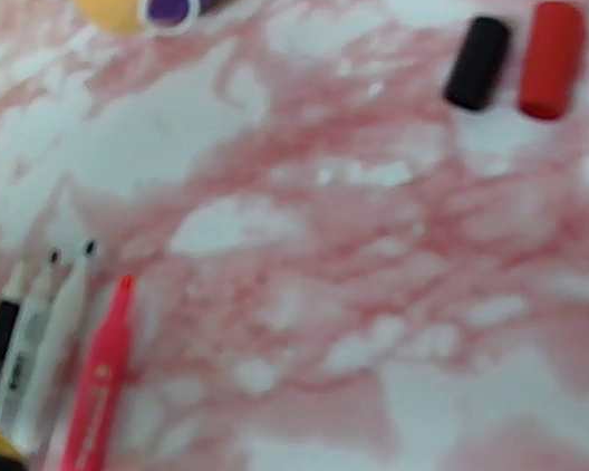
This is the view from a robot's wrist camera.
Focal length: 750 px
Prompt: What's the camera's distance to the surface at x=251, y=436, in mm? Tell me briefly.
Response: Depth: 254 mm.

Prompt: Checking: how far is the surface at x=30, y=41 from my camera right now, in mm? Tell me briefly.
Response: Maybe 463 mm.

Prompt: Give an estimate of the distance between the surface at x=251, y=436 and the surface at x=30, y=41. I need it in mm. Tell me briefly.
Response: Looks like 331 mm.

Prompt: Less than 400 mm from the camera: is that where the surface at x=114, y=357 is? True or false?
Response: true

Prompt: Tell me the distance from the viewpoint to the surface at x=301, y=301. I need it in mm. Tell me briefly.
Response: 260 mm or so.

